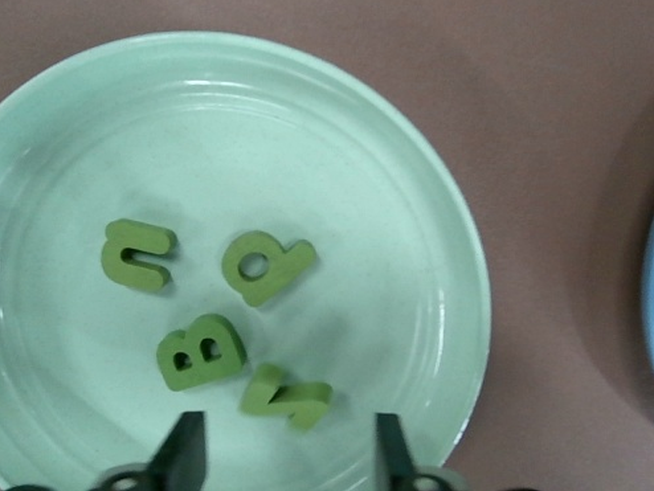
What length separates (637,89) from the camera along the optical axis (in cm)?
19.2

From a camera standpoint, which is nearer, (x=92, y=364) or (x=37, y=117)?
(x=37, y=117)

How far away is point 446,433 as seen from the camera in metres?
0.187

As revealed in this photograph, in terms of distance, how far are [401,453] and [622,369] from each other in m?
0.131

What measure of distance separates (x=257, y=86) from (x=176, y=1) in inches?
1.72

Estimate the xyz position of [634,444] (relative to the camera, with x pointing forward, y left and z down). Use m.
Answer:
(0.219, -0.133, 0.086)

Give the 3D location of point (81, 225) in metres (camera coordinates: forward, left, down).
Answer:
(0.190, 0.092, -0.007)

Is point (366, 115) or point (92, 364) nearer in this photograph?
point (366, 115)

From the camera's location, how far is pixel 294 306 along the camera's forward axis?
0.653 ft

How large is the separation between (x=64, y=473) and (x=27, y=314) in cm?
6.5

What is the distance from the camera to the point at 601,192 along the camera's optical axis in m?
0.198

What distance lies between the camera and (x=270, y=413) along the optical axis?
195 millimetres

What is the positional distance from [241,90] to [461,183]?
0.287 ft

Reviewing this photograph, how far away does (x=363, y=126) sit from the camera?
175mm

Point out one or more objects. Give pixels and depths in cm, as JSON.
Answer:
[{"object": "green plate", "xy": [39, 101], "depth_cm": 16.3}]

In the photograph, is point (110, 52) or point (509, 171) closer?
point (110, 52)

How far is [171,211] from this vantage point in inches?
7.51

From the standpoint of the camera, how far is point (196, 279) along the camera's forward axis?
0.643 feet
